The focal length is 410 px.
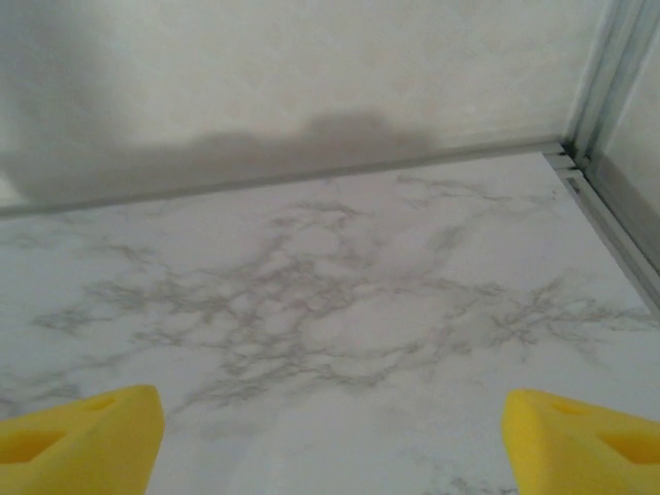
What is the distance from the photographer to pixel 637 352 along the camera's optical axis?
0.990 ft

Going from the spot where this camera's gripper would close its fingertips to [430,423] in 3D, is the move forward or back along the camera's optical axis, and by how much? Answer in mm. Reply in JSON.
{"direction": "forward", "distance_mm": 193}

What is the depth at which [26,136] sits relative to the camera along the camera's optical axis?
468 millimetres

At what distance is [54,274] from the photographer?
0.437 meters

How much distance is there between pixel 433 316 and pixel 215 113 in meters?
0.325

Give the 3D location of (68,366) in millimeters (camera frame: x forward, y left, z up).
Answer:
(355, 231, -102)

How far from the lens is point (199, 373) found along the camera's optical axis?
0.335m

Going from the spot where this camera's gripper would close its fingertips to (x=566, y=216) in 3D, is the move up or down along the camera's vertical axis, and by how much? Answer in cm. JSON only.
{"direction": "up", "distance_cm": 7.1}

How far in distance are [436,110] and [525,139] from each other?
12.7 cm

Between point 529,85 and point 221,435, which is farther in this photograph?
point 529,85

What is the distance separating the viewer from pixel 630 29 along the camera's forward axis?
0.394 metres

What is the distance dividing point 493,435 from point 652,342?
14.7 centimetres

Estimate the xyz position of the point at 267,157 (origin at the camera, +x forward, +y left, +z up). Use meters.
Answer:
(0.507, 0.078, 0.117)

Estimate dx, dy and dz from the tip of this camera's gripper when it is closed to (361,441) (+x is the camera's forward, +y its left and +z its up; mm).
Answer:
(191, -22, -98)

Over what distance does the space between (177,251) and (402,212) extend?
0.245 meters

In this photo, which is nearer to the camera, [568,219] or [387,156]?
[568,219]

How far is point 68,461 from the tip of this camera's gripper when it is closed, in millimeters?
51

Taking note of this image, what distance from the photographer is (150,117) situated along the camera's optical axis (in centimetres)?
45.8

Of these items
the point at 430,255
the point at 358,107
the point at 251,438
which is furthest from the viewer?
the point at 358,107

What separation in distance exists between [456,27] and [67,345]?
48.5cm

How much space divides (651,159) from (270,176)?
1.365 feet

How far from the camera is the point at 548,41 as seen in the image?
420 mm

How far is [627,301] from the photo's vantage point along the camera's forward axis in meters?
0.331

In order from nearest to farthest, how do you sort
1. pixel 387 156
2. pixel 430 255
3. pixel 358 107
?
pixel 430 255 < pixel 358 107 < pixel 387 156

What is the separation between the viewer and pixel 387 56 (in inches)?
16.64

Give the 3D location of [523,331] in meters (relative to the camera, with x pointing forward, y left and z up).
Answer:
(0.325, -0.156, -0.065)

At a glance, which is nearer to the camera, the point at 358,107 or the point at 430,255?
the point at 430,255
